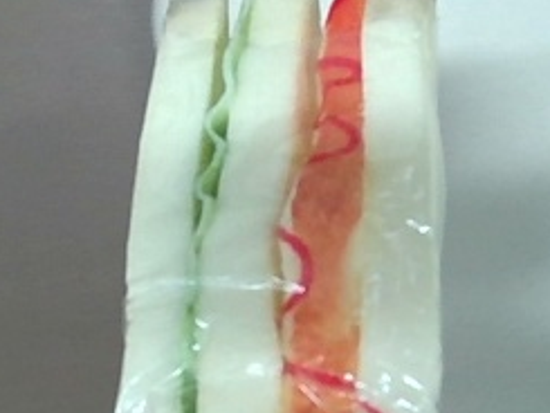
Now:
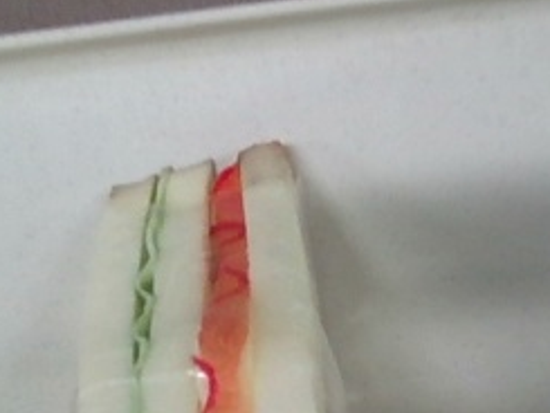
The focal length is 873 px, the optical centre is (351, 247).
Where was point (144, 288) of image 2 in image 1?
moved
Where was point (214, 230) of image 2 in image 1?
moved
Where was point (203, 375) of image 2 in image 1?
moved
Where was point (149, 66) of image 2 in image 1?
out of view
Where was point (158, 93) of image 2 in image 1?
out of view
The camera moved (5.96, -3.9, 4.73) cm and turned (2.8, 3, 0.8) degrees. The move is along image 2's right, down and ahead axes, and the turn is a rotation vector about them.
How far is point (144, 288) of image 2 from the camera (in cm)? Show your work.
In image 1: it moved, so can't triangulate
Depth by eye ~ 18.4 cm
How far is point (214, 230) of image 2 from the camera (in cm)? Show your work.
In image 1: it moved, so can't triangulate
Depth by eye ~ 19.4 cm
